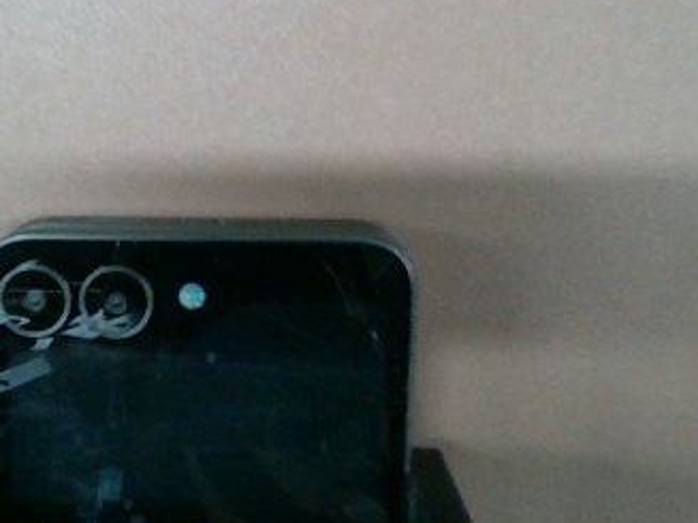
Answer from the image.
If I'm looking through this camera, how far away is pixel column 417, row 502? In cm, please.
Pixel column 417, row 502 sits about 14.1 cm away.

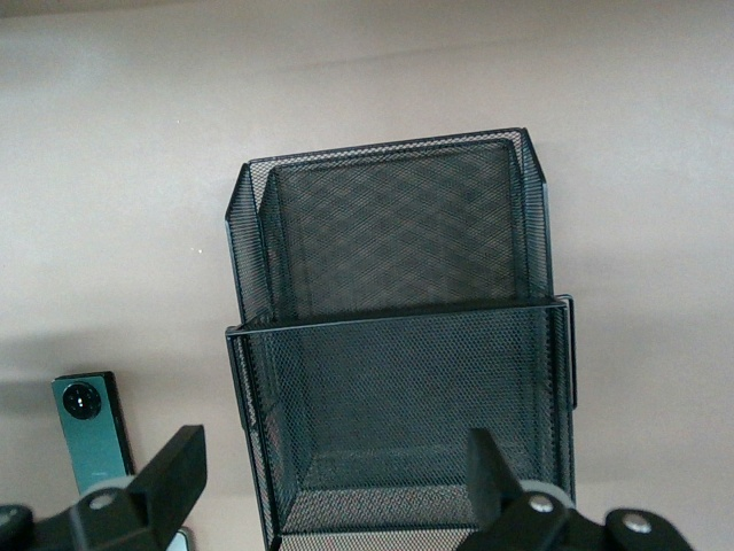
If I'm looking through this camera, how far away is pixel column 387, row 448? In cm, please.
Pixel column 387, row 448 sits about 48.9 cm away.

